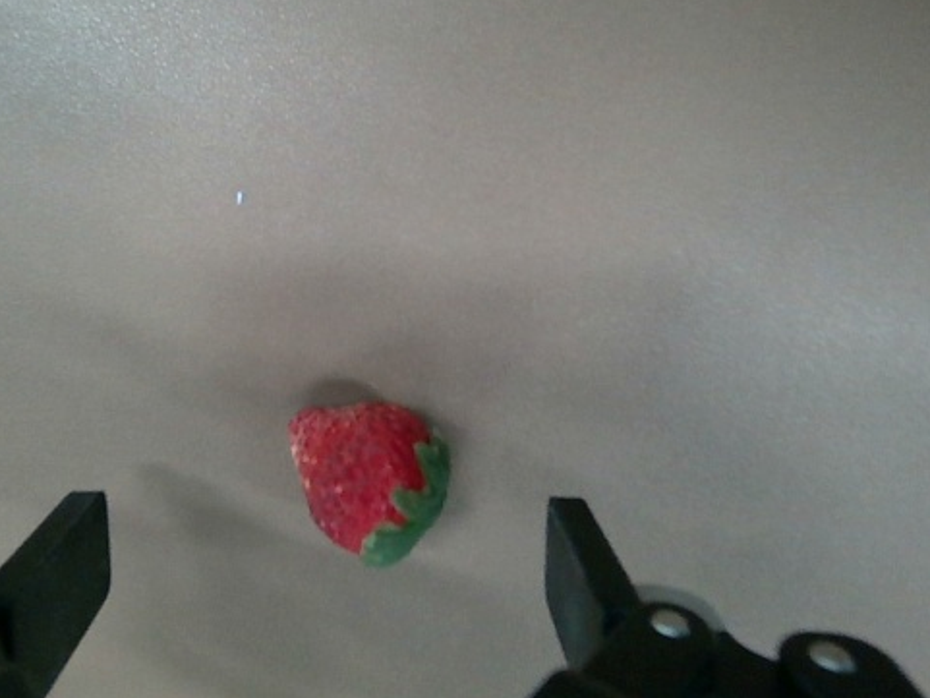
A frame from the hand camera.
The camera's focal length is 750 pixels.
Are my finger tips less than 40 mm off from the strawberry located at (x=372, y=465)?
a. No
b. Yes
b

